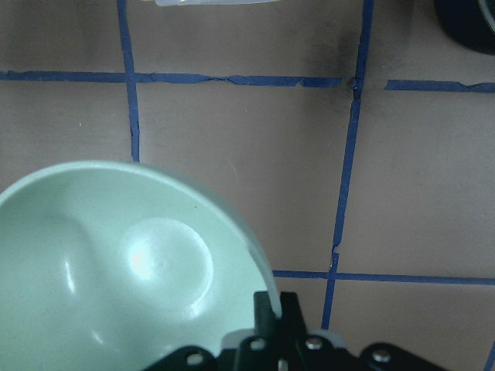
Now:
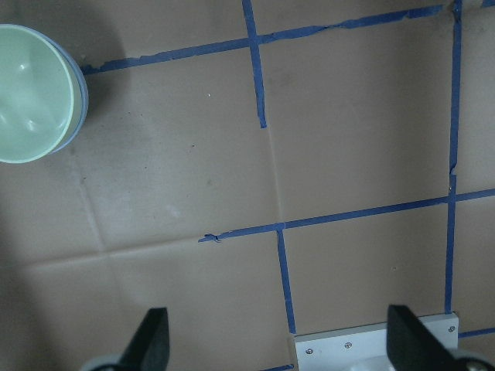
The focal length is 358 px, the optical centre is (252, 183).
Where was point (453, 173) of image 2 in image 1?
[336, 251]
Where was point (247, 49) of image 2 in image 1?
[124, 84]
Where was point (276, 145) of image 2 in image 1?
hidden
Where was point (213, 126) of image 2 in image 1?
[83, 157]
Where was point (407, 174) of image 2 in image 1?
[286, 243]
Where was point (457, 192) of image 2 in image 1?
[338, 271]
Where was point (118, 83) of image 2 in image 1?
out of view
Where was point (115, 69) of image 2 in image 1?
out of view
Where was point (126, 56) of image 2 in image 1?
out of view
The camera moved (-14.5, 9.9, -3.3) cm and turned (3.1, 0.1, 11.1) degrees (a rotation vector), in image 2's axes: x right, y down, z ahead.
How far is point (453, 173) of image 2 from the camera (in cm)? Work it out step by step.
In image 1: (336, 251)
Lens distortion: small
Without the rotation = (336, 251) rotated by (-3.1, -0.1, -11.1) degrees = (350, 253)
Parallax in x = 350 - 453 = -103 px
Pixels from centre = 350 - 252 = 98 px
Depth = (focal length * move right - pixels from centre * move ahead) / parallax = (358 * (-14.5) - 98 * (-3.3)) / (-103) = (-5191 - (-323.4)) / (-103) = -4867.6 / (-103) = 47.3 cm
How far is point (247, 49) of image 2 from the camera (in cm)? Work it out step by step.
In image 1: (124, 84)
Lens distortion: small
Without the rotation = (124, 84) rotated by (-3.1, -0.1, -11.1) degrees = (110, 130)
Parallax in x = 110 - 247 = -137 px
Pixels from centre = 110 - 252 = -142 px
Depth = (focal length * move right - pixels from centre * move ahead) / parallax = (358 * (-14.5) - (-142) * (-3.3)) / (-137) = (-5191 - 468.6) / (-137) = -5659.6 / (-137) = 41.3 cm
